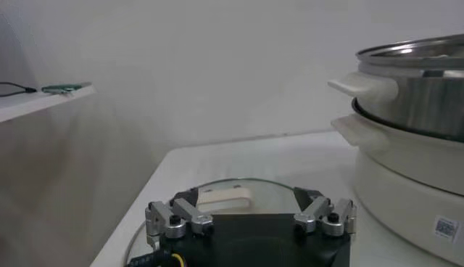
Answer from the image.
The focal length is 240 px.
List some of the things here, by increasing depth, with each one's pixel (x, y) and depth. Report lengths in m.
1. stainless steel steamer pot: [416, 86], 0.223 m
2. white electric cooker: [407, 126], 0.243 m

